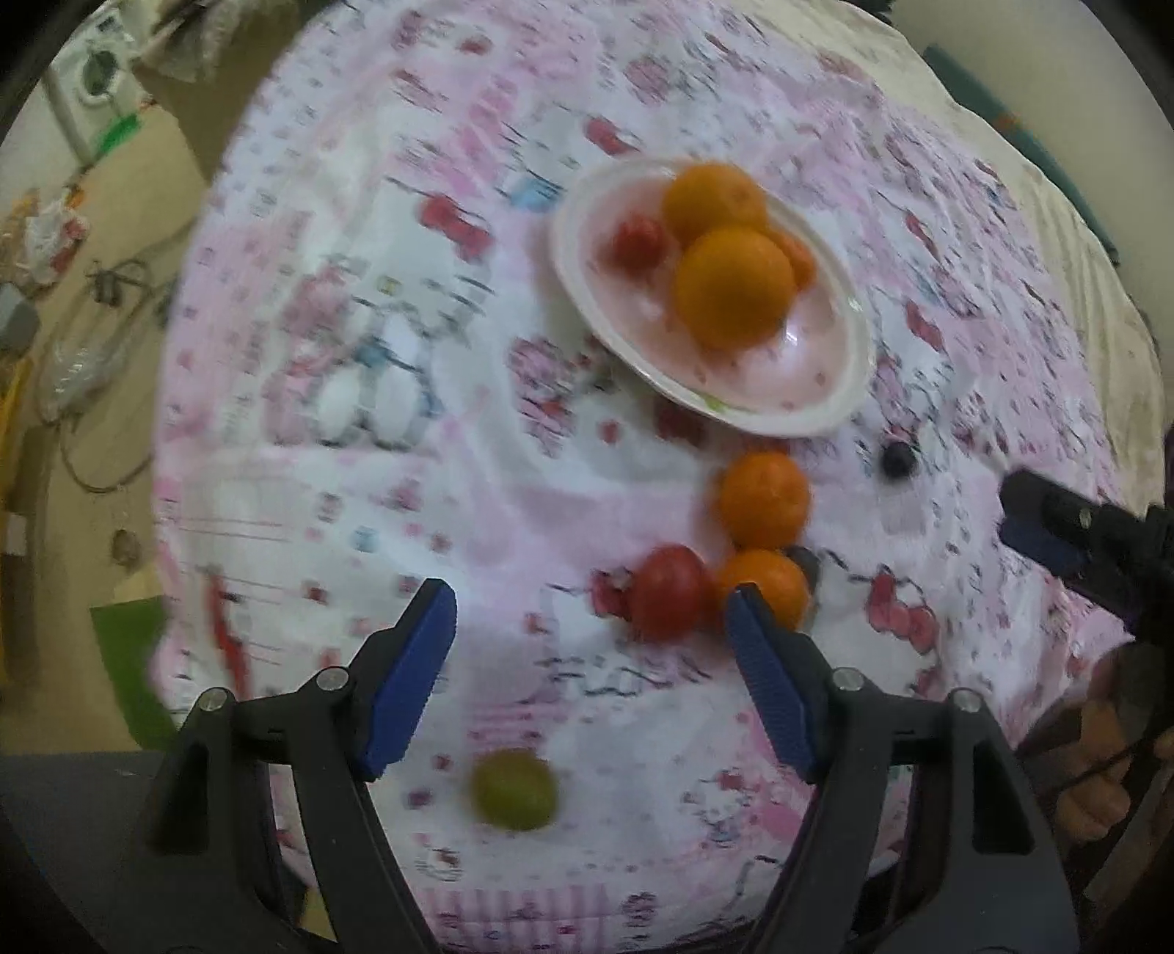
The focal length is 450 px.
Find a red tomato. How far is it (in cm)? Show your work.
Pixel: (670, 597)
Opposite edges: (665, 545), (675, 639)
Span in the image = √((675 − 665)² + (639 − 545)²) = 95 px
Physical span ≈ 3.7 cm
Distance from the camera = focal length × physical span ÷ span in the image = 450 × 3.7 ÷ 95 = 17.5 cm
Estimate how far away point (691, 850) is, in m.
0.134
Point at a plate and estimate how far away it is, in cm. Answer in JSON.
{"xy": [797, 385], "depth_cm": 22.8}
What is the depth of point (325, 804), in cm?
4.2
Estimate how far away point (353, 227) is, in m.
0.171
